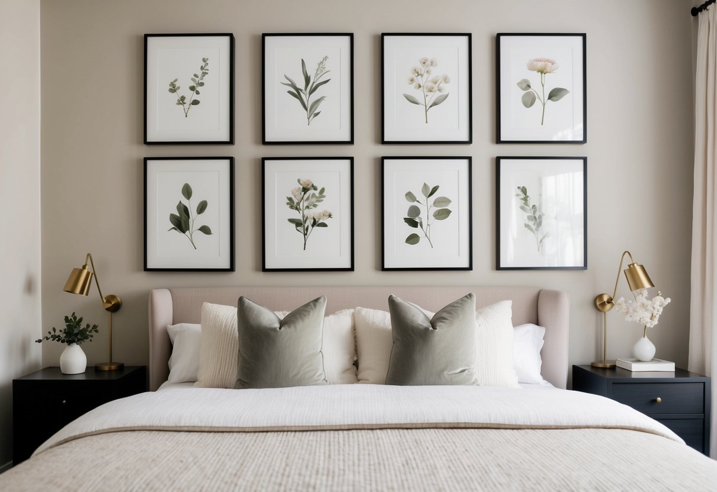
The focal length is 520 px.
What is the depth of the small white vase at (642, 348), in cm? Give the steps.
Edges: (644, 336), (644, 361)
Real size: about 13.7 cm
Size in the image = 361 - 336 = 25 px
Depth = focal length * real size / size in the image = 520 * 13.7 / 25 = 285.0 cm
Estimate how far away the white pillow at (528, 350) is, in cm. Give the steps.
Edges: (529, 323), (528, 383)
Real size: about 31.5 cm
Size in the image = sqrt((529 - 528)^2 + (383 - 323)^2) = 60 px
Depth = focal length * real size / size in the image = 520 * 31.5 / 60 = 273.0 cm
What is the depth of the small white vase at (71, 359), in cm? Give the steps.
Edges: (73, 343), (73, 374)
Real size: about 16.3 cm
Size in the image = 374 - 343 = 31 px
Depth = focal length * real size / size in the image = 520 * 16.3 / 31 = 273.4 cm
